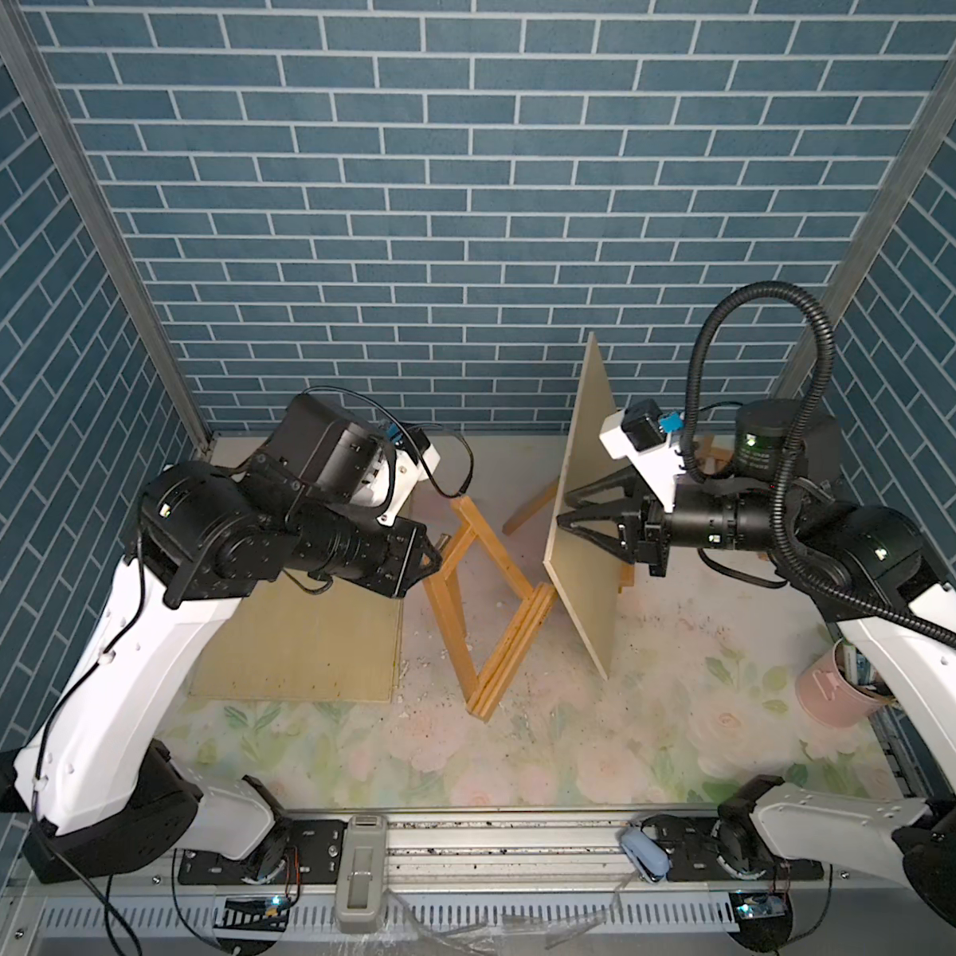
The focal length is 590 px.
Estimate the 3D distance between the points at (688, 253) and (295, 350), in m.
0.710
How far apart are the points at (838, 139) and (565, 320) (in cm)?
45.7
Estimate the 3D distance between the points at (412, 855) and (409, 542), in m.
0.519
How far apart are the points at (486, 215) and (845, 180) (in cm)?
53.8
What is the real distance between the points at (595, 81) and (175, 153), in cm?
59.6
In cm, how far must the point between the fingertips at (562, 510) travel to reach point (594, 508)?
5.0
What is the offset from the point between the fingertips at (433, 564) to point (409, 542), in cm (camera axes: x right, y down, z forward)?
-1.5, -3.2, -10.4
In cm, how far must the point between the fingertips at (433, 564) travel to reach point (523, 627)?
20.7
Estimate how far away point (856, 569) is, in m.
0.403
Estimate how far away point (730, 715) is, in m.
0.873
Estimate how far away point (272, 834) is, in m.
0.650
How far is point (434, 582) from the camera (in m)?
0.583
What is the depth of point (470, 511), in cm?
61.5
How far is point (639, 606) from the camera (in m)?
0.984
